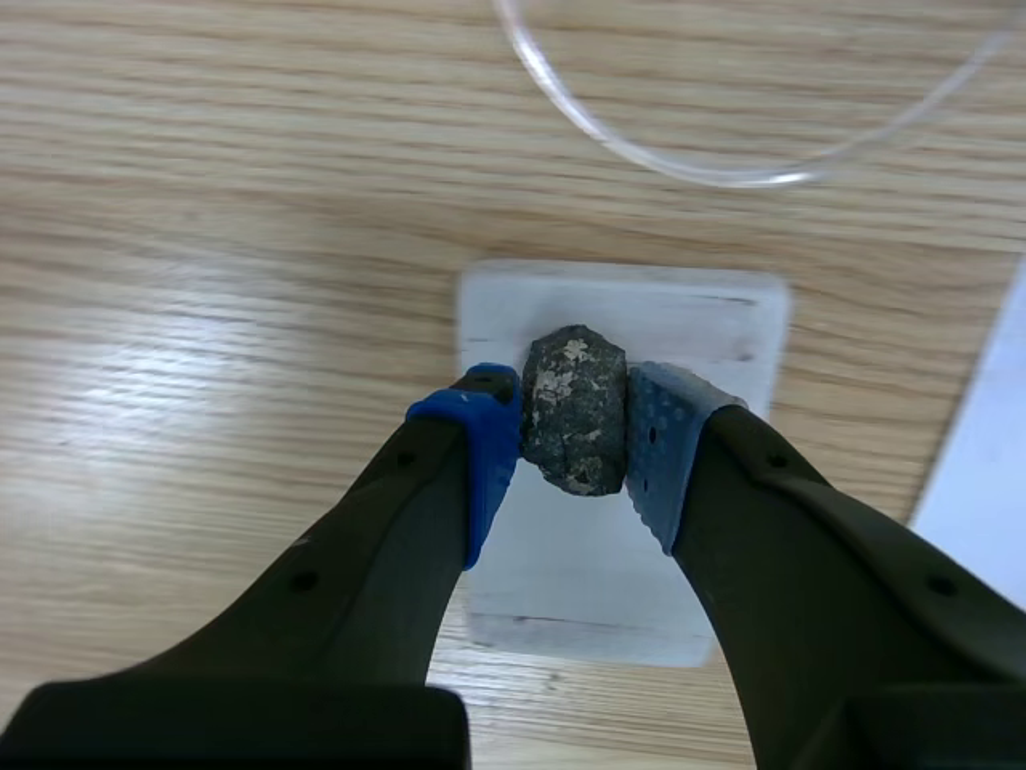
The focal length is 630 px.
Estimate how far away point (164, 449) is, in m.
0.159
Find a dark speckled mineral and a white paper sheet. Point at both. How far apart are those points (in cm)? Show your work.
Dark speckled mineral: pixel (574, 372), depth ~ 12.7 cm
White paper sheet: pixel (970, 514), depth ~ 14.2 cm
Gap across the image ~ 9.7 cm
Depth gap = 14.2 - 12.7 = 1.5 cm
Distance = sqrt(gap across the image**2 + depth gap**2) = sqrt(9.7**2 + 1.5**2) = 9.8 cm
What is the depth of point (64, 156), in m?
0.126
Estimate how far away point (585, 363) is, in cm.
12.7
